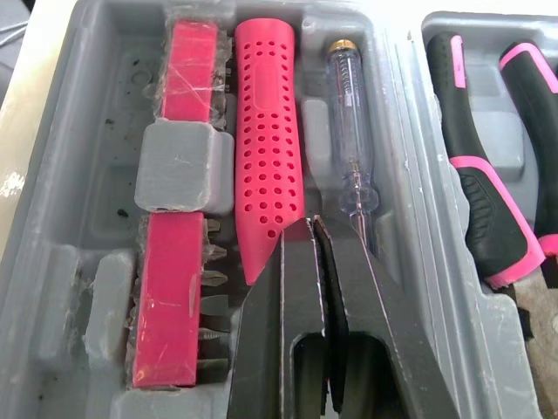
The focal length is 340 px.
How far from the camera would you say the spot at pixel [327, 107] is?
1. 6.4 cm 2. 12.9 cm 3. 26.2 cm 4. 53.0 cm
2.
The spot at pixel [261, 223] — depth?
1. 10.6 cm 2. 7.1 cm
1.
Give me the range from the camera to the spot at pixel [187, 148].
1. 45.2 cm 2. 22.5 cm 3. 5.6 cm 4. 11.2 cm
4.
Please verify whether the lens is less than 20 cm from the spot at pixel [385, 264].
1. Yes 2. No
1.
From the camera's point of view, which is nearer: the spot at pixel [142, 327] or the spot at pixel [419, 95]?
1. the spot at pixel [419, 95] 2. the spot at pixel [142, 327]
2.
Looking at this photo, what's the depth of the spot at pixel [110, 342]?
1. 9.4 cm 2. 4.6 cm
1.
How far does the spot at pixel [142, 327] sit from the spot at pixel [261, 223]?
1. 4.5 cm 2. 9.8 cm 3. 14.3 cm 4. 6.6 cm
1.
